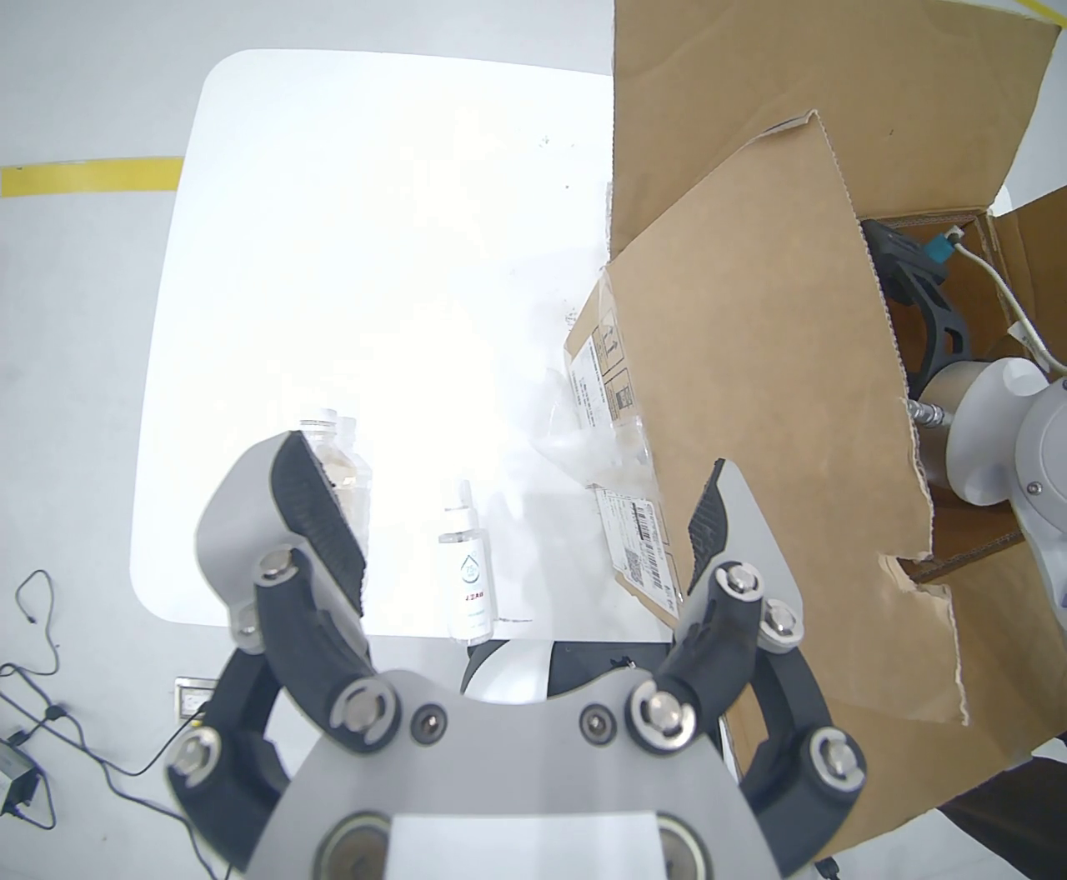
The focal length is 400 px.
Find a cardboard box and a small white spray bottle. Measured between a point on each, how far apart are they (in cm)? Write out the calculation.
Cardboard box: at (738, 307), depth ≈ 17.3 cm
Small white spray bottle: at (464, 572), depth ≈ 33.6 cm
Difference in the image plane ≈ 22.1 cm
Depth difference = 33.6 - 17.3 = 16.3 cm
Distance = √(difference in the image plane² + depth difference²) = √(22.1² + 16.3²) = 27.5 cm
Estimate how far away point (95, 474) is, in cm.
90.9
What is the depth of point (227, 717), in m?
0.07
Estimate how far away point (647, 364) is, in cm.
24.0
